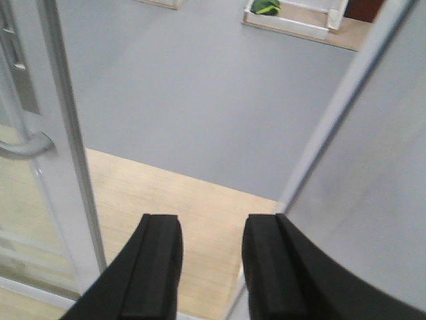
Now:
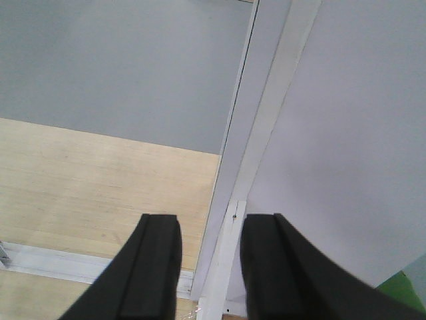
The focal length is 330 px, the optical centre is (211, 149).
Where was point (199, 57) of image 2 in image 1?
[242, 89]
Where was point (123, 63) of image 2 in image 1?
[167, 89]
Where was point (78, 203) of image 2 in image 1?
[108, 233]
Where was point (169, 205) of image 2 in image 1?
[199, 245]
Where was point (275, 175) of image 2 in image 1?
hidden
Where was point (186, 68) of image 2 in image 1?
[228, 99]
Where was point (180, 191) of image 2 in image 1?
[212, 231]
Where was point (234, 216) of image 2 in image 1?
hidden
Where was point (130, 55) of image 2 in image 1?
[175, 82]
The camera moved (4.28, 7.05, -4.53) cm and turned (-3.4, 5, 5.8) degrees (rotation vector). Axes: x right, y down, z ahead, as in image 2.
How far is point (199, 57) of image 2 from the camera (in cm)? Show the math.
In image 1: (242, 89)
Lens distortion: small
Corrected for the turn = (242, 89) rotated by (3.4, -5, -5.8) degrees = (206, 67)
Shift in y = 67 - 57 = 10 px
Pixels from centre = 67 - 149 = -82 px
Depth = (focal length * move down - pixels from centre * move ahead) / shift = (330 * 7.05 - (-82) * (-4.53)) / 10 = (2326.5 - 371.46) / 10 = 1955.04 / 10 = 195.5 cm
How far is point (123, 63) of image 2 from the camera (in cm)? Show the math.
In image 1: (167, 89)
Lens distortion: small
Corrected for the turn = (167, 89) rotated by (3.4, -5, -5.8) degrees = (130, 74)
Shift in y = 74 - 63 = 11 px
Pixels from centre = 74 - 149 = -75 px
Depth = (focal length * move down - pixels from centre * move ahead) / shift = (330 * 7.05 - (-75) * (-4.53)) / 11 = (2326.5 - 339.75) / 11 = 1986.75 / 11 = 180.6 cm
